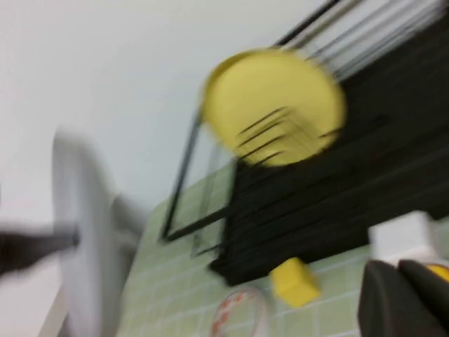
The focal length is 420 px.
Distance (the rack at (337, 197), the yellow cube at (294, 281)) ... 11 cm
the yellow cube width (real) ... 5 cm
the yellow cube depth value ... 48 cm
